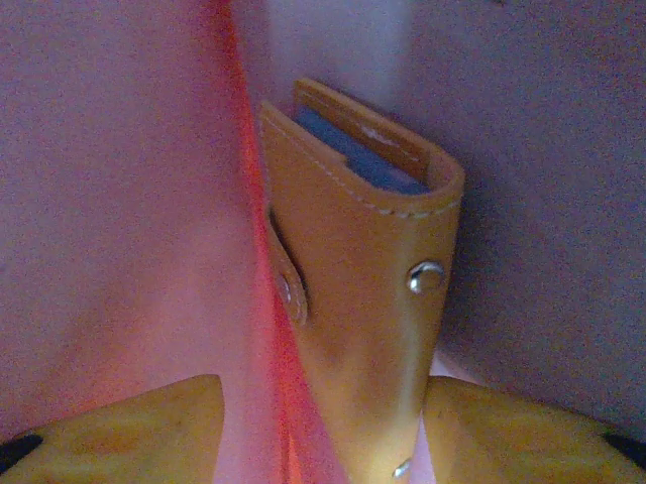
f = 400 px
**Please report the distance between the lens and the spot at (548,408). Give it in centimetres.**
Roughly 7.2 centimetres

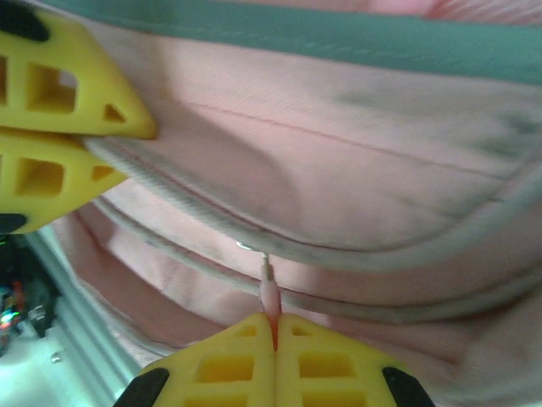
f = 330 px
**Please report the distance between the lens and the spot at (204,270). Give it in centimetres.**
Roughly 12.8 centimetres

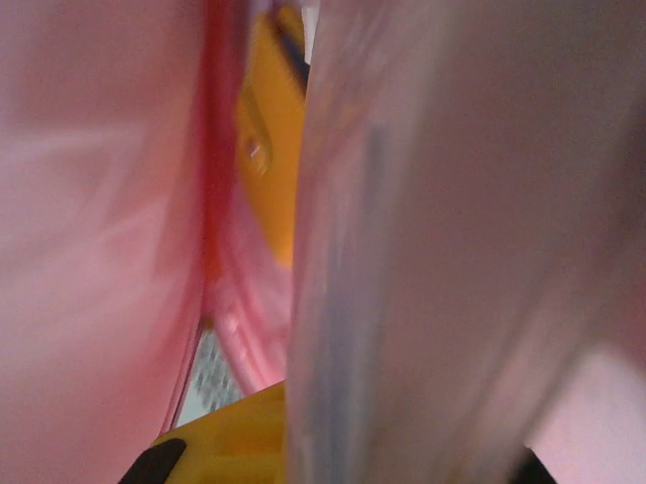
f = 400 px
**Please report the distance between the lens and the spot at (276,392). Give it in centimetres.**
Roughly 7.9 centimetres

